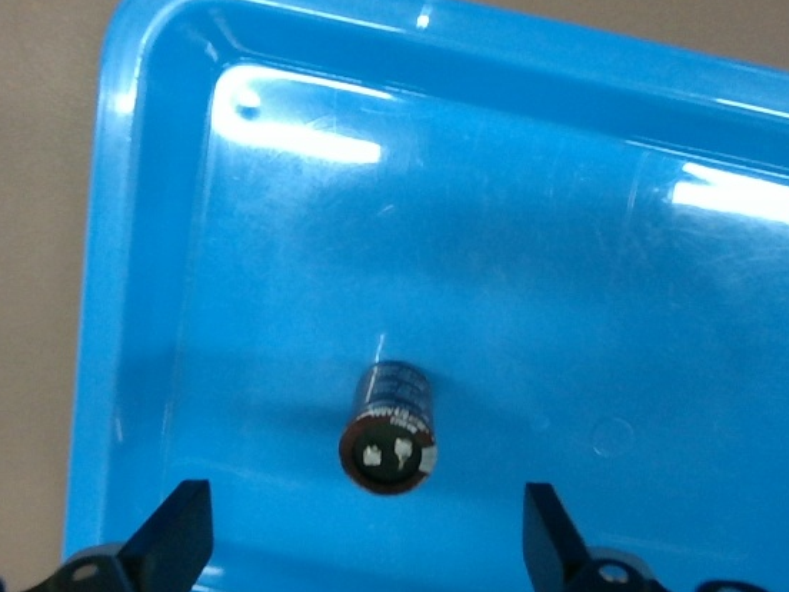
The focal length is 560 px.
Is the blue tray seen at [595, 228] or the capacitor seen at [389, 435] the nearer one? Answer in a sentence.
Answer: Checking the blue tray seen at [595, 228] against the capacitor seen at [389, 435], the one with less depth is the capacitor.
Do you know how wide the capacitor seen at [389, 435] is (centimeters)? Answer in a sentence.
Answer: A grasp on the capacitor seen at [389, 435] requires a jaw opening of about 2.6 centimeters.
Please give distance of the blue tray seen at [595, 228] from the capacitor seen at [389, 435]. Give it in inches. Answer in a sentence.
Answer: Between the blue tray seen at [595, 228] and the capacitor seen at [389, 435], the distance is 4.1 inches.
